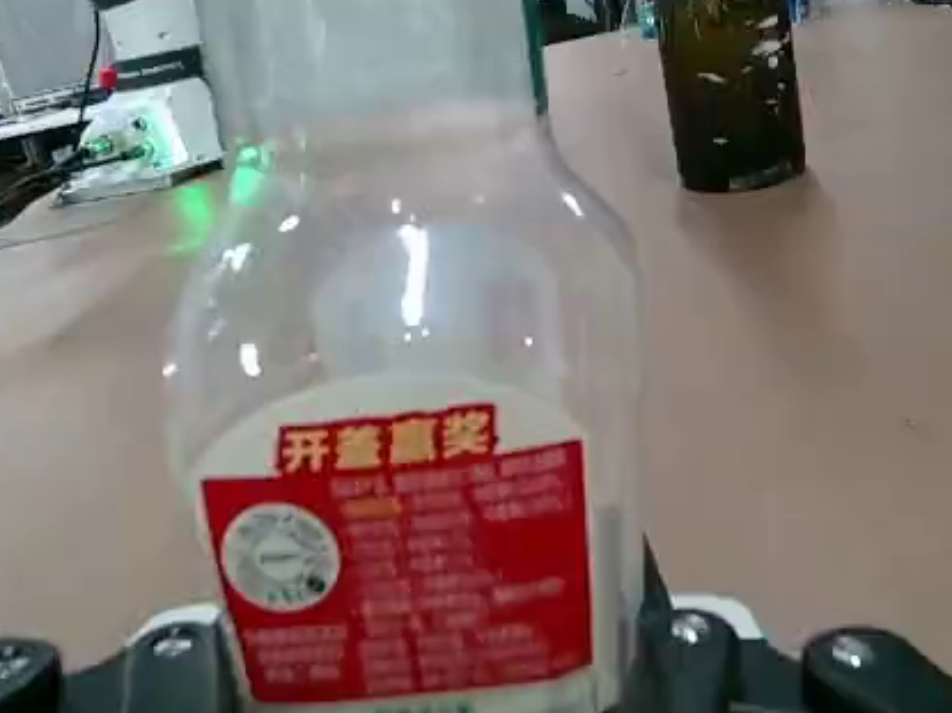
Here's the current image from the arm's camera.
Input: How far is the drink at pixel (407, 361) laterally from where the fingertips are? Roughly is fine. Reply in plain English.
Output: In the left-right direction, the drink at pixel (407, 361) is displaced from the claw by 3 mm to the left.
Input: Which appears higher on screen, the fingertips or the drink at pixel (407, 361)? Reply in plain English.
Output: In the photo, the drink at pixel (407, 361) appears higher than the fingertips.
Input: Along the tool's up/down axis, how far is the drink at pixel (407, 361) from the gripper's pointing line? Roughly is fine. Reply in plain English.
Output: Looking through the wrist camera, the vertical separation between the gripper's forward line and the drink at pixel (407, 361) is 49 mm up.
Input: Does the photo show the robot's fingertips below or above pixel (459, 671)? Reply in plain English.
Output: The robot's fingertips appear above pixel (459, 671) in the photo.
